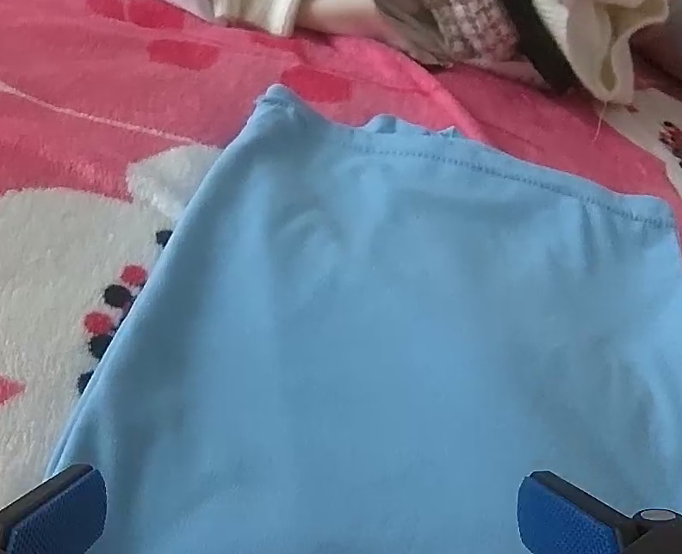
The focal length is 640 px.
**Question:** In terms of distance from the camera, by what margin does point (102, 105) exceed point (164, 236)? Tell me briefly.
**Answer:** Approximately 5.7 centimetres.

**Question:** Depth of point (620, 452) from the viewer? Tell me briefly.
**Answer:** Maybe 21.4 centimetres.

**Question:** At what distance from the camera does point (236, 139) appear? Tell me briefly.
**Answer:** Depth: 29.4 centimetres.

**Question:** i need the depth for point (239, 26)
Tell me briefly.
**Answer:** 44.1 centimetres from the camera.

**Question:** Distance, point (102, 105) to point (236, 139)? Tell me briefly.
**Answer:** ~8.4 centimetres

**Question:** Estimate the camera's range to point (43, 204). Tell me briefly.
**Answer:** Estimated at 25.1 centimetres.

